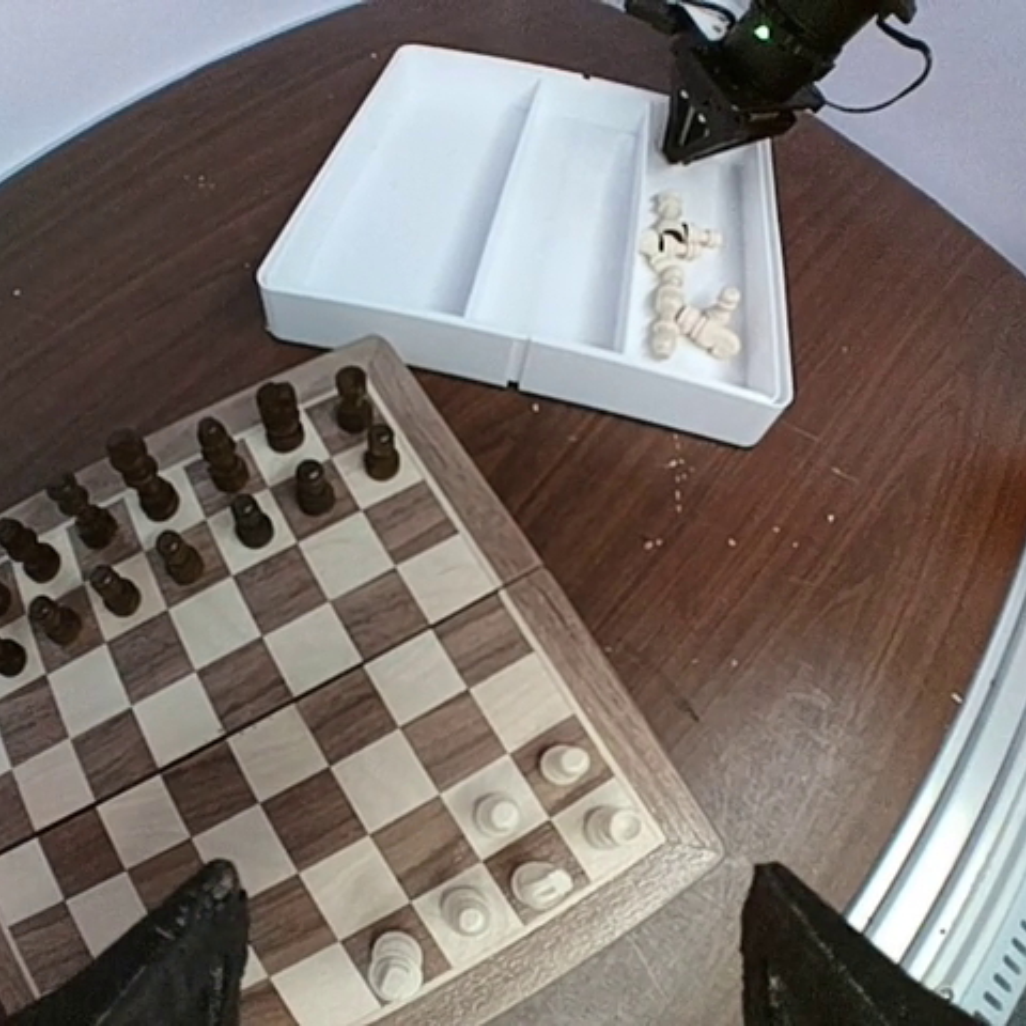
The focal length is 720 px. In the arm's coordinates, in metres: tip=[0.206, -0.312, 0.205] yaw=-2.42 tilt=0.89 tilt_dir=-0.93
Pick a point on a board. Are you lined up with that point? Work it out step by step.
Board: pixel (302, 717)
Going straight down, the gripper lands at: (453, 883)
Error right in the picture ≈ -0.058 m
Error up in the picture ≈ 0.061 m
Picture right, in the arm's axes = (cos(yaw), sin(yaw)) = (cos(-2.42), sin(-2.42)) = (-0.751, -0.661)
Picture up, in the arm's axes = (-sin(yaw), cos(yaw)) = (0.661, -0.751)
Move = error right * picture right + error up * picture up = -0.058 * (-0.751, -0.661) + 0.061 * (0.661, -0.751) = (0.084, -0.007) m
Target = tip + move = (0.206, -0.312) + (0.084, -0.007) = (0.290, -0.319) m
Distance to move = sqrt(0.084^2 + (-0.007)^2) = 0.084 m
Lined up (within 0.02 m)? 0.084 >= 0.02, so no
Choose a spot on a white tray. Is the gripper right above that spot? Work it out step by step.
White tray: pixel (473, 219)
Going straight down, the gripper lands at: (453, 883)
Error right in the picture ≈ 0.003 m
Error up in the picture ≈ 0.364 m
Picture right, in the arm's axes = (cos(yaw), sin(yaw)) = (cos(-2.42), sin(-2.42)) = (-0.751, -0.661)
Picture up, in the arm's axes = (-sin(yaw), cos(yaw)) = (0.661, -0.751)
Move = error right * picture right + error up * picture up = 0.003 * (-0.751, -0.661) + 0.364 * (0.661, -0.751) = (0.238, -0.275) m
Target = tip + move = (0.206, -0.312) + (0.238, -0.275) = (0.444, -0.587) m
Distance to move = sqrt(0.238^2 + (-0.275)^2) = 0.364 m
Lined up (within 0.02 m)? 0.364 >= 0.02, so no
